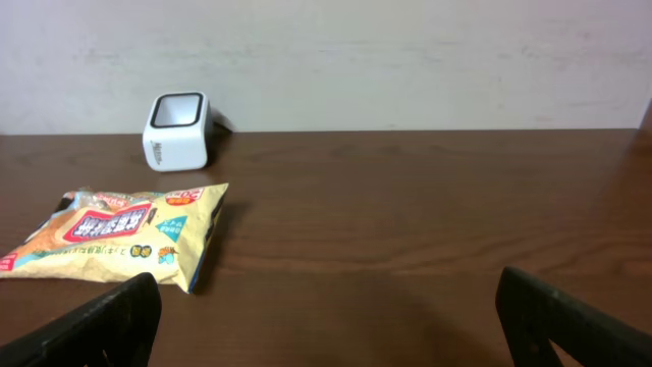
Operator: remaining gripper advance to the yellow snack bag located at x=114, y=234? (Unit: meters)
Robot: around 0.191 m
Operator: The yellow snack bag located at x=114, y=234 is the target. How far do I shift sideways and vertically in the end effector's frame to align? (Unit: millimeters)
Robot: left 201 mm / down 105 mm
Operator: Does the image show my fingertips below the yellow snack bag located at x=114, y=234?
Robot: yes
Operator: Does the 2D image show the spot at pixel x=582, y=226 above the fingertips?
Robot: yes
